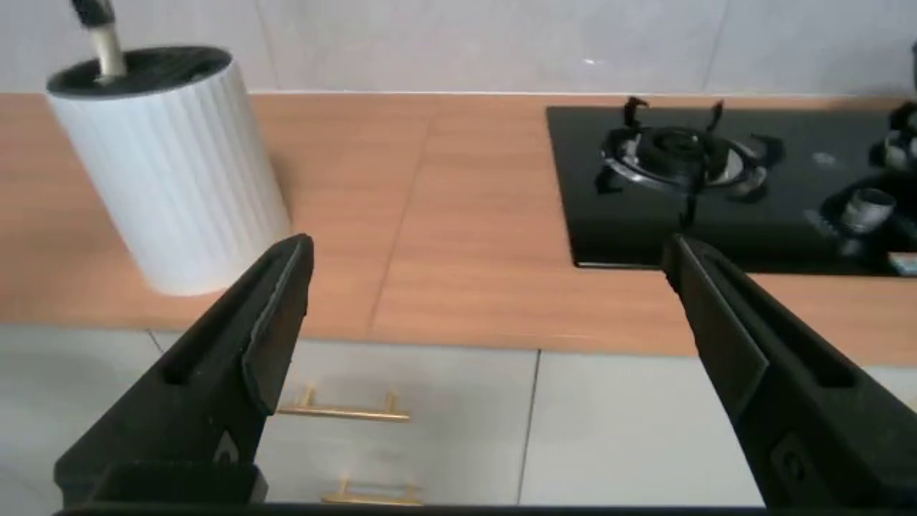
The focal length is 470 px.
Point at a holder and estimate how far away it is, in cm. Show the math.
Position in the image: (171, 158)
Edge pixels: (103, 200), (254, 119)
Size in pixels = sqrt((254 - 103)^2 + (200 - 119)^2) = 171 px
Actual size: about 14.2 cm
Depth = focal length * actual size / size in pixels = 470 * 14.2 / 171 = 39.0 cm
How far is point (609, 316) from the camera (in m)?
0.41
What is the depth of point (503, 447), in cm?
54.0
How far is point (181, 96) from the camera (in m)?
0.37
